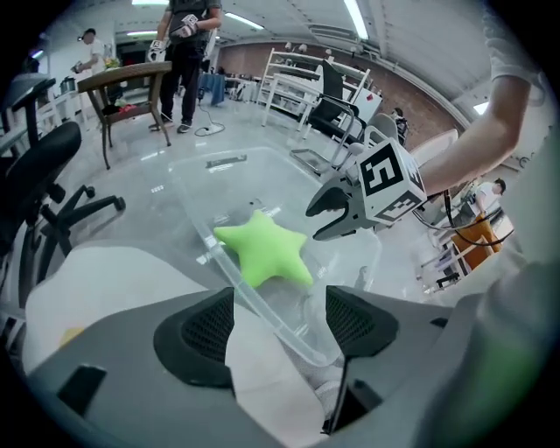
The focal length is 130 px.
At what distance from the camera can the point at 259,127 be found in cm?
170.8

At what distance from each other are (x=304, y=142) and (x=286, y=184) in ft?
5.67

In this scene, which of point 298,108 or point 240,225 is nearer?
point 240,225

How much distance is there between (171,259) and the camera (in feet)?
1.32

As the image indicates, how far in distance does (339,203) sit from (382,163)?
0.14 m

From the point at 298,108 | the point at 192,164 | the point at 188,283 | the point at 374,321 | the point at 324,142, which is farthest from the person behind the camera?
the point at 298,108

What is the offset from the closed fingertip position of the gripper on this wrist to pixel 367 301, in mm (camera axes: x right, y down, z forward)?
(34, -14, -57)

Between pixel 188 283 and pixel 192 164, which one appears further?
pixel 192 164

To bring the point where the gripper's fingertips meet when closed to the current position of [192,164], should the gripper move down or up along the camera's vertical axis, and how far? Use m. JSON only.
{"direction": "up", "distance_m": 0.238}

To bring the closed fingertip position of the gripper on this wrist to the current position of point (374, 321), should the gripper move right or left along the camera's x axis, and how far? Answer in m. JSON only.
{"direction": "right", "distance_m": 0.030}

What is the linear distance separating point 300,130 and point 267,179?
2.40 meters

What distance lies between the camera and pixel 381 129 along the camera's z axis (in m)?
0.87

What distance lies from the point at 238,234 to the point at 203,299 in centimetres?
39.7

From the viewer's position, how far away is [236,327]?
0.20 m

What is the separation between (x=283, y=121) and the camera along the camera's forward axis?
249.8 centimetres

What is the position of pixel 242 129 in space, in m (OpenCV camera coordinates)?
(-0.501, -1.207, 1.474)

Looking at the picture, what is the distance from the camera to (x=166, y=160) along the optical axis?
712 mm

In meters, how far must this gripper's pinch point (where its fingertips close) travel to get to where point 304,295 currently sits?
0.43

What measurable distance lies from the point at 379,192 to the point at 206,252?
55.2cm

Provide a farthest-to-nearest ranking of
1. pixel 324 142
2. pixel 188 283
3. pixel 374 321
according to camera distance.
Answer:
pixel 324 142, pixel 188 283, pixel 374 321

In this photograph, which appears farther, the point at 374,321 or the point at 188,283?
the point at 188,283

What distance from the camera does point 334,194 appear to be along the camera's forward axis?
245 mm

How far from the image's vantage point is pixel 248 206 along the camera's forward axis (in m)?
0.68

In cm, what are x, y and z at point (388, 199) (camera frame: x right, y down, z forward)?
(11.7, -2.4, 12.0)

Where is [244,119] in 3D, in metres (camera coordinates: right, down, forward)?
(-0.597, -1.664, 1.787)

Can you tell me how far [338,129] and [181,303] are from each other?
1.33 meters

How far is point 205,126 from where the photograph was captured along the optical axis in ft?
4.00
